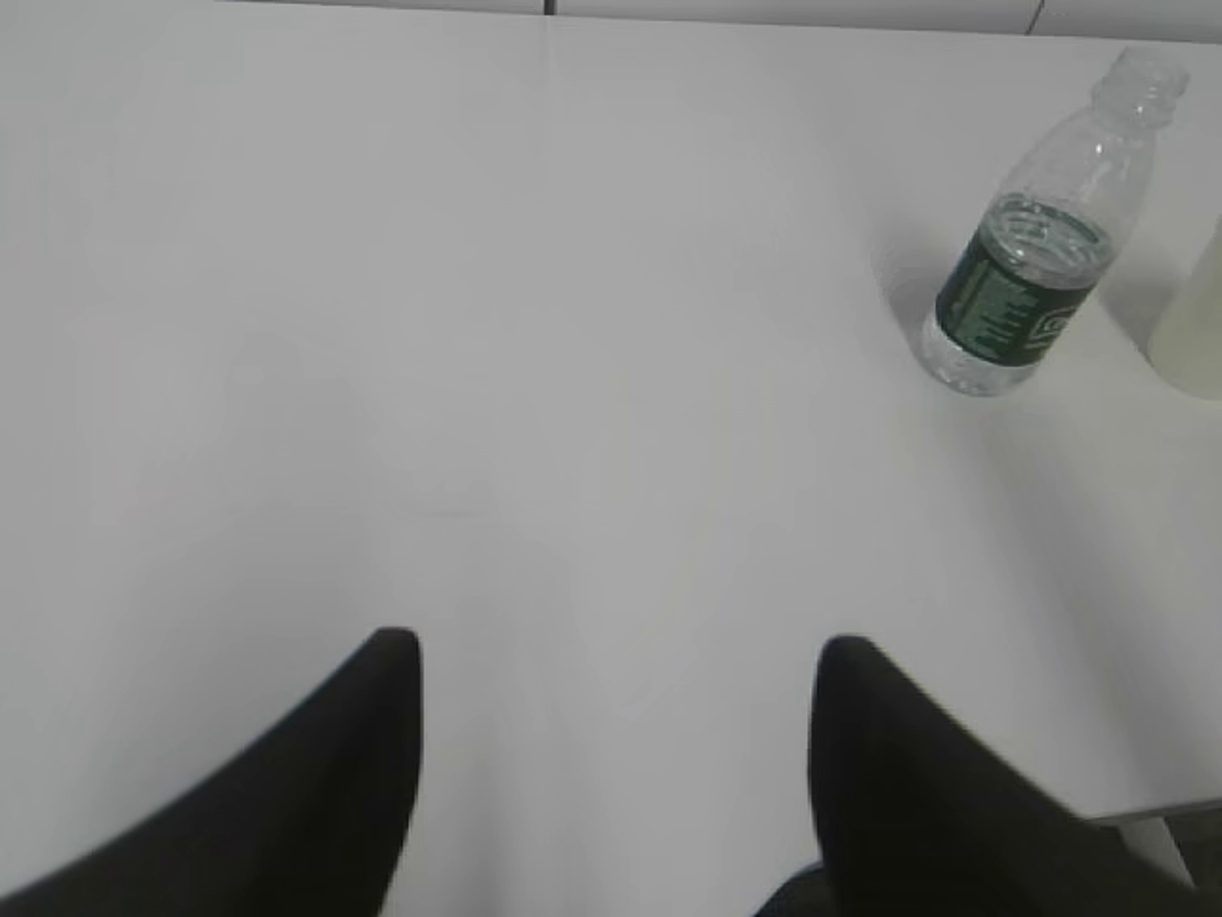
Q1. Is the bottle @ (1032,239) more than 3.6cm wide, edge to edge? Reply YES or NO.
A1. YES

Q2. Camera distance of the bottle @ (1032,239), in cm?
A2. Roughly 42cm.

